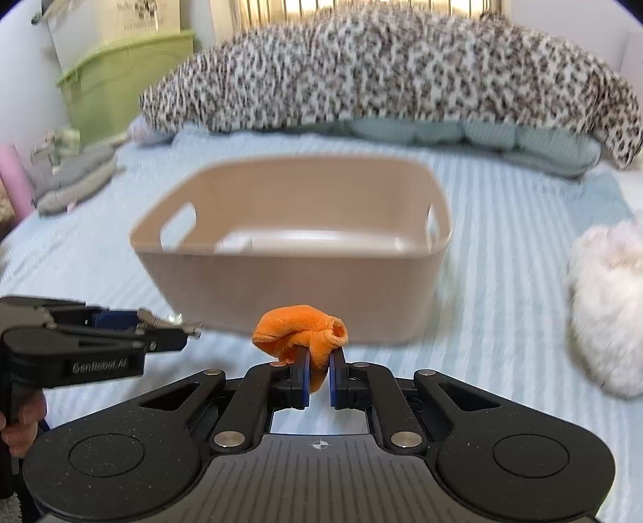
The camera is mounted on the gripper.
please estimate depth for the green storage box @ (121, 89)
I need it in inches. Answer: Around 33.8 in.
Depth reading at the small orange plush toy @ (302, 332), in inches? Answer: Around 5.2 in.
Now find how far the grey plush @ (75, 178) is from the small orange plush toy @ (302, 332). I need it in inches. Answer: Around 33.5 in.
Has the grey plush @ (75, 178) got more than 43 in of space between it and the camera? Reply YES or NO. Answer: NO.
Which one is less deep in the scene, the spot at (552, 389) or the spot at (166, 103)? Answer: The spot at (552, 389).
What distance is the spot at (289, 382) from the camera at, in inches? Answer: Around 3.7 in.
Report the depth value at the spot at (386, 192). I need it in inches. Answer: Around 14.1 in.
